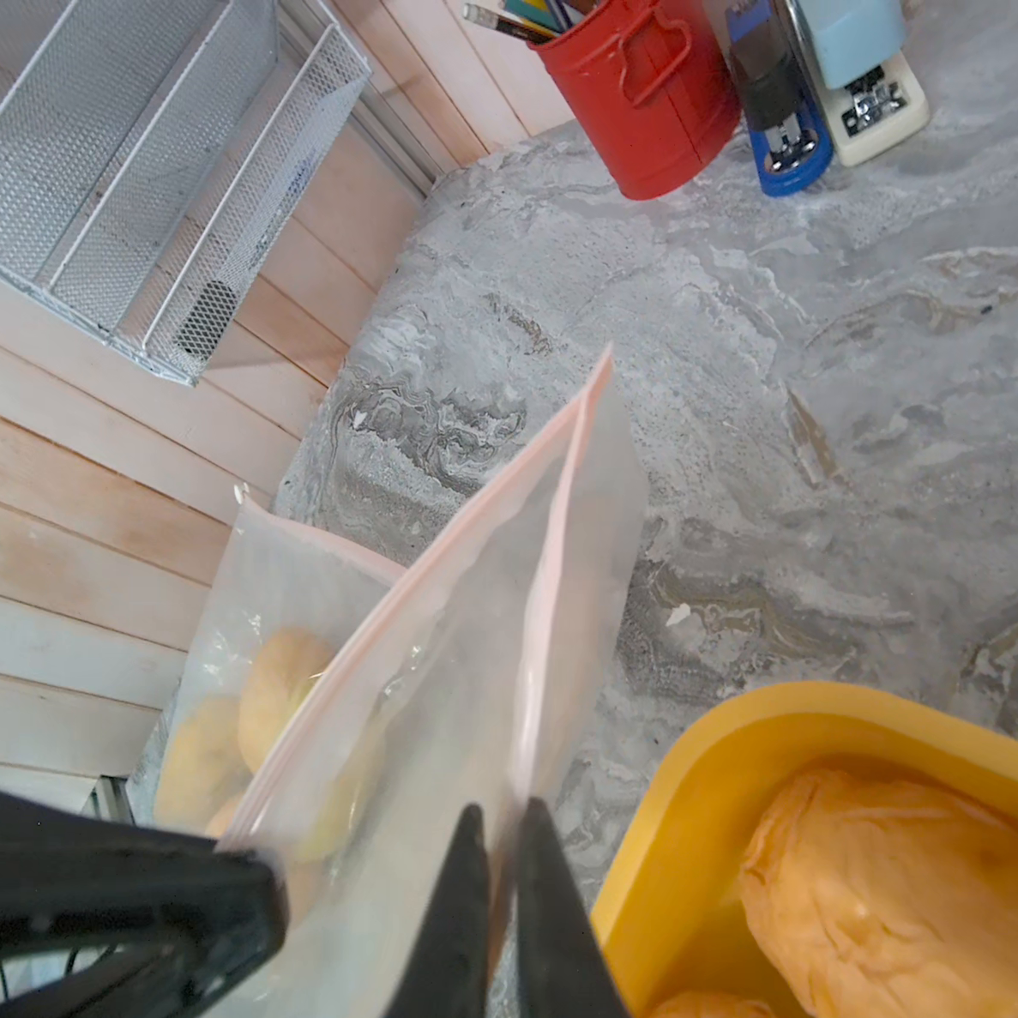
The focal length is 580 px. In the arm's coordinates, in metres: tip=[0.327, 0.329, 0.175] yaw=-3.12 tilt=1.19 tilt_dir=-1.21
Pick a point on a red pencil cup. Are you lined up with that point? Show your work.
Red pencil cup: at (641, 73)
Where the gripper would land, going straight down: (756, 879)
Error right in the picture ≈ 0.033 m (as if seen from straight overhead; perspective puts the point's pixel left of the landing spot)
Error up in the picture ≈ 0.377 m
Picture right, in the arm's axes = (cos(yaw), sin(yaw)) = (cos(-3.12), sin(-3.12)) = (-1.000, -0.022)
Picture up, in the arm's axes = (-sin(yaw), cos(yaw)) = (0.022, -1.000)
Move = error right * picture right + error up * picture up = 0.033 * (-1.000, -0.022) + 0.377 * (0.022, -1.000) = (-0.025, -0.378) m
Target = tip + move = (0.327, 0.329) + (-0.025, -0.378) = (0.302, -0.049) m
Distance to move = sqrt((-0.025)^2 + (-0.378)^2) = 0.379 m
Lined up (within 0.02 m)? 0.379 >= 0.02, so no
